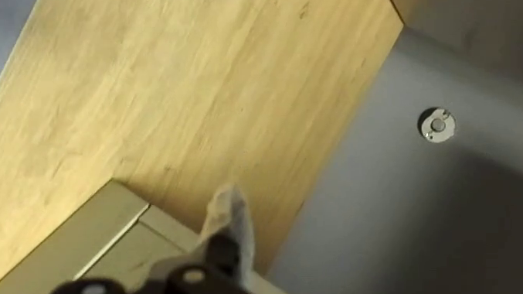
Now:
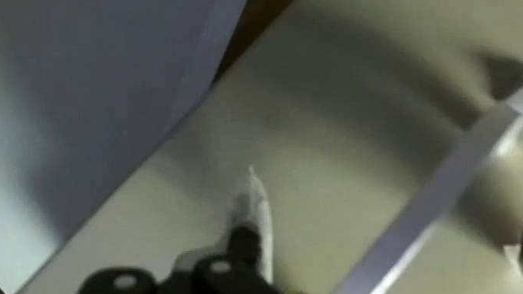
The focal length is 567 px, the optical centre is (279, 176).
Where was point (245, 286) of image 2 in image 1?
on the gripper
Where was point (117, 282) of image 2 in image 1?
on the gripper
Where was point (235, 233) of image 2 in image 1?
on the gripper
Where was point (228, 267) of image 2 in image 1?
on the gripper
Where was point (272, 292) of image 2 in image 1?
on the gripper
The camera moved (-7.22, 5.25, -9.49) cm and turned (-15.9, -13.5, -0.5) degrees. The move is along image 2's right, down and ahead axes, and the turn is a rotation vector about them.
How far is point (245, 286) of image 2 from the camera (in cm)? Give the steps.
Same point in image 1: it moves with the camera, so can't triangulate
Estimated depth: about 11.1 cm
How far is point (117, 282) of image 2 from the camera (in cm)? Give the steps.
Same point in image 1: it moves with the camera, so can't triangulate
Estimated depth: about 10.9 cm
